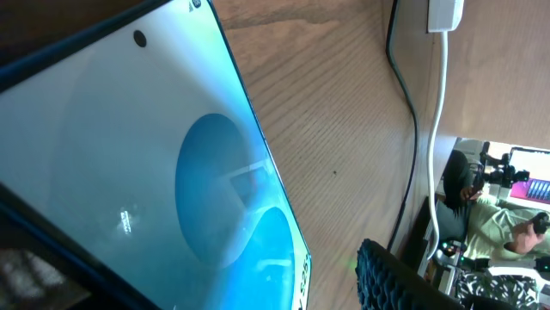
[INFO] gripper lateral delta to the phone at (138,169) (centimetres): left: 3.3
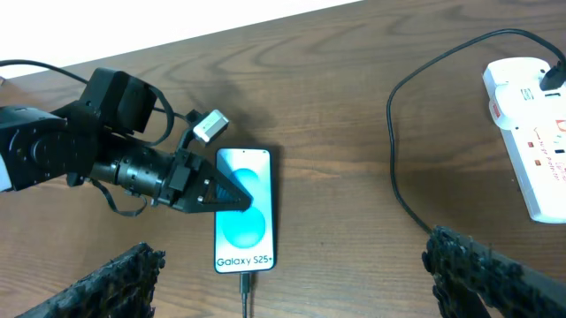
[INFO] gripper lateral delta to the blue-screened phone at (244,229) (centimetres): left: 4.6
